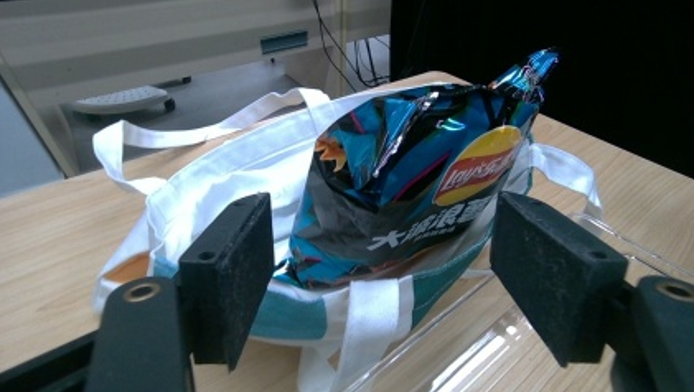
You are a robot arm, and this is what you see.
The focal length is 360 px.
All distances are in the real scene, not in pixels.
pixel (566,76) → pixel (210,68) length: 48.7 inches.
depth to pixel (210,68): 53.0 inches.
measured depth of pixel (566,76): 44.6 inches.
